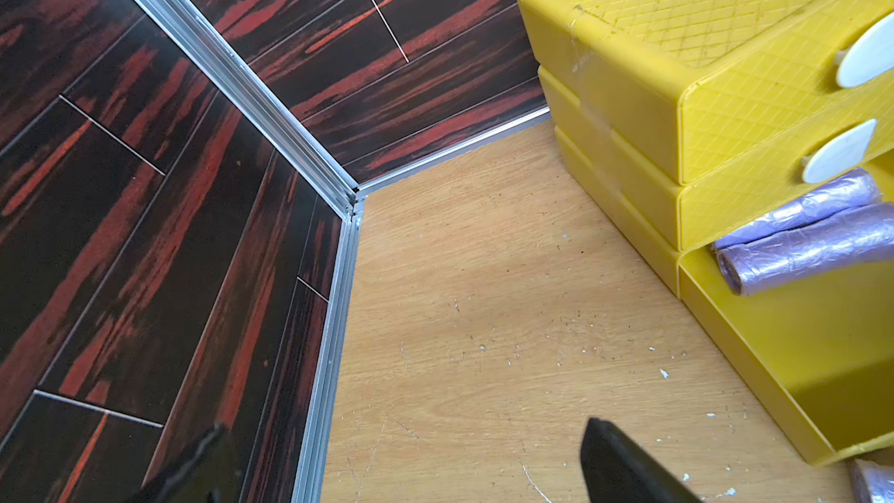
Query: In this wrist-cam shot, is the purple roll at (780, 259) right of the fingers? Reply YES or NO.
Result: YES
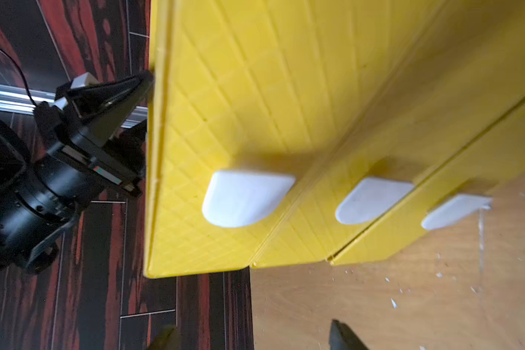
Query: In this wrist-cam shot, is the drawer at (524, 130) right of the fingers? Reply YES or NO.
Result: YES
